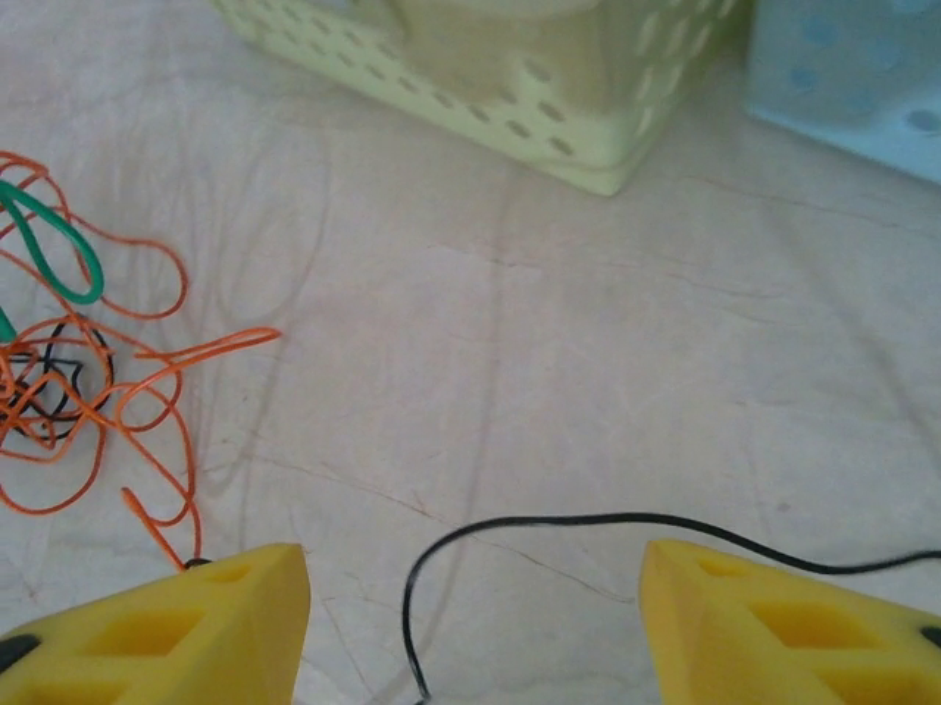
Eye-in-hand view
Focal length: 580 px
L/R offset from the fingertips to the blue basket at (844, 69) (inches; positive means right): +3.4
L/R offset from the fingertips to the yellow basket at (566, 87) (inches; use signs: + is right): +0.8
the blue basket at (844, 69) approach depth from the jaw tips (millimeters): 81
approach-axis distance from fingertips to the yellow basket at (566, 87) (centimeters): 7.4
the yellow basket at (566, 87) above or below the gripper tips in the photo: above
